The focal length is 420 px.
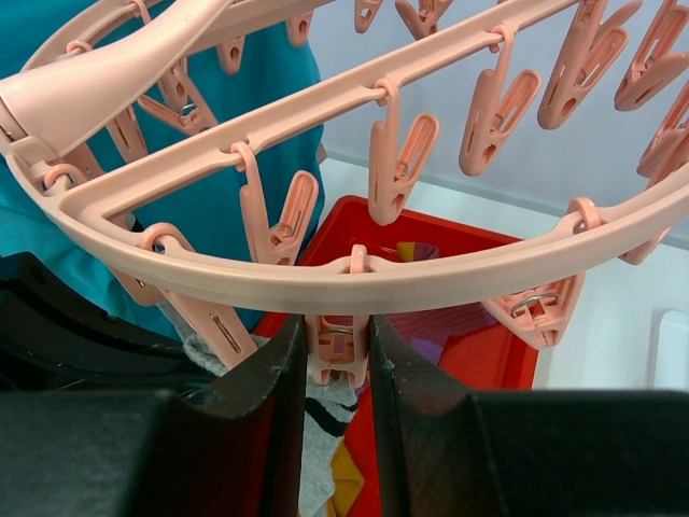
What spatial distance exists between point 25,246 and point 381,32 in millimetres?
523

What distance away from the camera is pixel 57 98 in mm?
153

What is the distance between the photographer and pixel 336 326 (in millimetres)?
132

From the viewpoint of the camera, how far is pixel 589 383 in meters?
0.483

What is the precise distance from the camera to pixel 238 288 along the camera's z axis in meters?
0.110

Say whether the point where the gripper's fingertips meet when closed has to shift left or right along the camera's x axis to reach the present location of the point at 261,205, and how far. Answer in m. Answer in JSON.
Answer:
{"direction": "left", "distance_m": 0.028}

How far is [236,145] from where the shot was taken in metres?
0.144

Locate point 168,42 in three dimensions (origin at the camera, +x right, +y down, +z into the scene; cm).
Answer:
(-6.8, -8.5, 16.2)

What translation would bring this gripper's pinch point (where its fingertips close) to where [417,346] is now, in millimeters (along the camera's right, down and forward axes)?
(91, 83, 354)

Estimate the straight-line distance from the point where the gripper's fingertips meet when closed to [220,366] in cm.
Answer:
5.7

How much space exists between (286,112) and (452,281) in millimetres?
89

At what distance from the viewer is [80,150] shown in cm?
17.4

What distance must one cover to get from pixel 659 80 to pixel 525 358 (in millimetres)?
295

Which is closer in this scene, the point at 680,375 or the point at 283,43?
the point at 283,43

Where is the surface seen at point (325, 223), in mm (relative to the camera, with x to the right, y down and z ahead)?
(-23, -49, 565)

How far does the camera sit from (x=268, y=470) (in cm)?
6.7

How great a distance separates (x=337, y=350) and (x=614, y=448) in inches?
4.35

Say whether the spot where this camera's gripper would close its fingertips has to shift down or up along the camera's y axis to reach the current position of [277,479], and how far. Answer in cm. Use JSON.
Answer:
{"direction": "down", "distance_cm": 1.9}

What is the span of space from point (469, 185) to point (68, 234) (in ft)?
2.142

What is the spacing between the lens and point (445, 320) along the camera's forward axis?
0.518 meters

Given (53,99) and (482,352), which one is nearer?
(53,99)

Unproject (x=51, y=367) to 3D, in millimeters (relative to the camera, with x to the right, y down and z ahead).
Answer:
(-99, 37, 141)

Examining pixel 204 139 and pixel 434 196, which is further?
pixel 434 196

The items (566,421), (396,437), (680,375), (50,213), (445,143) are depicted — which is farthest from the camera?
(445,143)

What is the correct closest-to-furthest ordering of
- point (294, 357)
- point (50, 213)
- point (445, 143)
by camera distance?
point (294, 357), point (50, 213), point (445, 143)

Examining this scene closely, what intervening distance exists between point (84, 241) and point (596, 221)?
142 millimetres

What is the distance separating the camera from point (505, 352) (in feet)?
1.671
